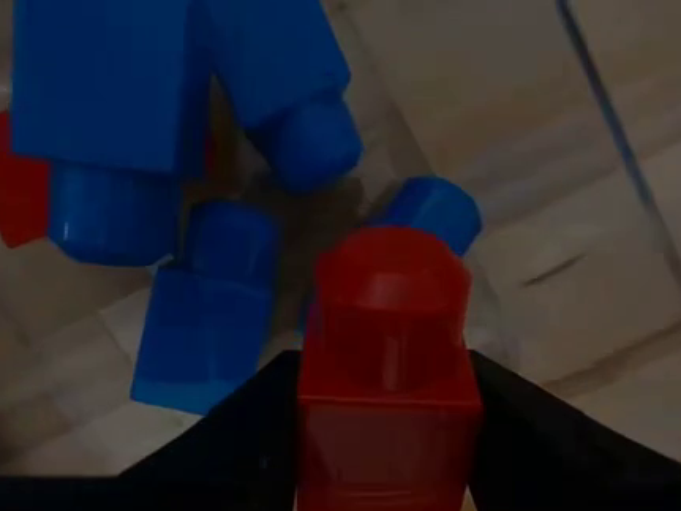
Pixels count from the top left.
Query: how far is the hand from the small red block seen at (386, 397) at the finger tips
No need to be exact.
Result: 1 inch
